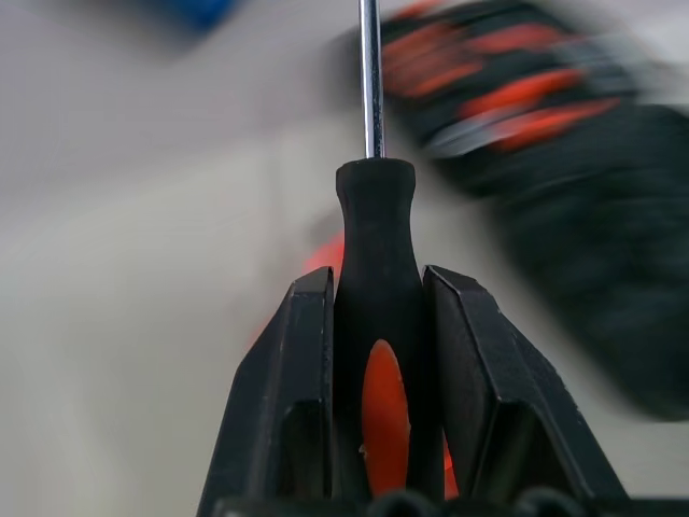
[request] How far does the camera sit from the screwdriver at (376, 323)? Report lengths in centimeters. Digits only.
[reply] 8.1
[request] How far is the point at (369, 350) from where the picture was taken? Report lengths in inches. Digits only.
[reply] 3.1
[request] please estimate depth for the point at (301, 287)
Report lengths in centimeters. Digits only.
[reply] 8.5
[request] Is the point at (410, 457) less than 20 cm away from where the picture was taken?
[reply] yes
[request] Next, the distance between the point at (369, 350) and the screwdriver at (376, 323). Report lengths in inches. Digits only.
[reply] 0.2
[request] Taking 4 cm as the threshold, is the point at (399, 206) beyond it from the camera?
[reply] yes
